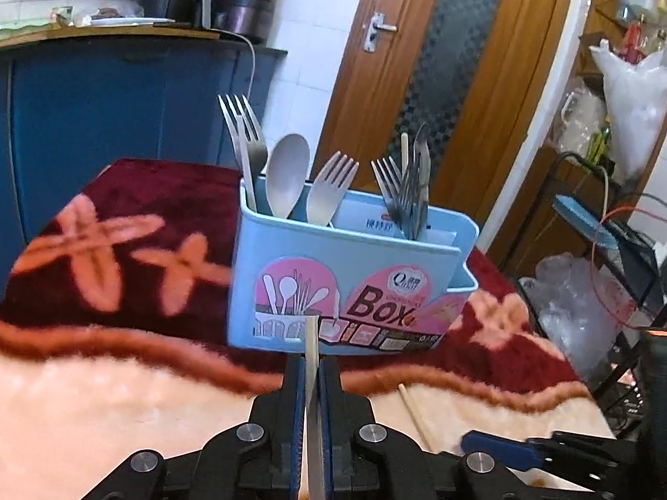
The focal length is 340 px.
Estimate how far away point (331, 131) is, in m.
1.395
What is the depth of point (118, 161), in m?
0.419
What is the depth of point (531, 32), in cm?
95.4
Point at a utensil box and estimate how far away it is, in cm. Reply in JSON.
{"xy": [382, 293], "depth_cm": 22.5}
